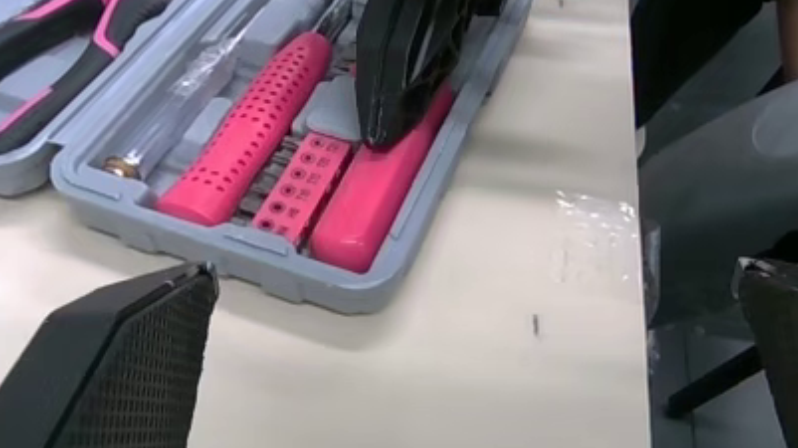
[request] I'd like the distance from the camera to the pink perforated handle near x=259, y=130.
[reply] Close to 0.26 m.
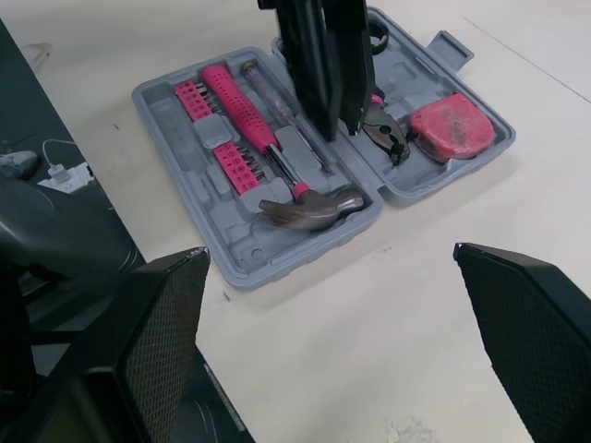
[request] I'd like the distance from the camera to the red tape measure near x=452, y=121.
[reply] Close to 0.29 m.
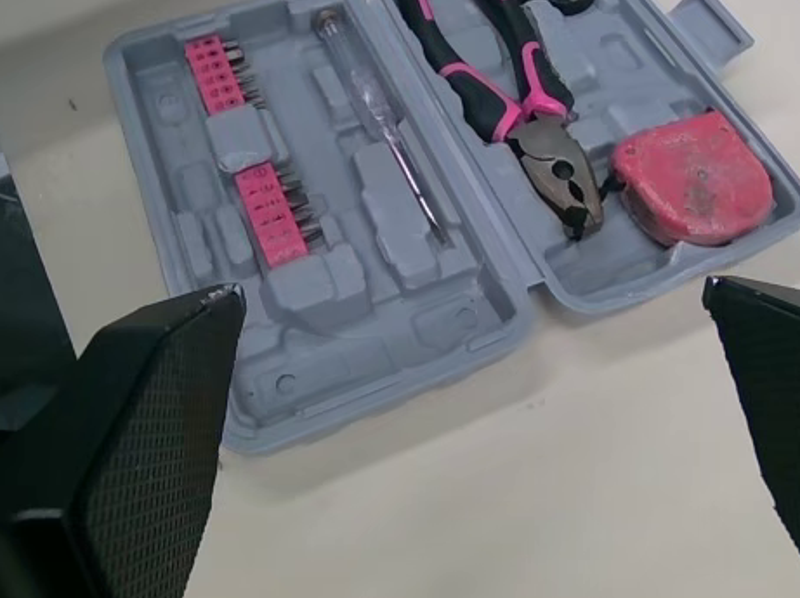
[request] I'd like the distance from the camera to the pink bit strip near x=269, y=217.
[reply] Close to 0.27 m.
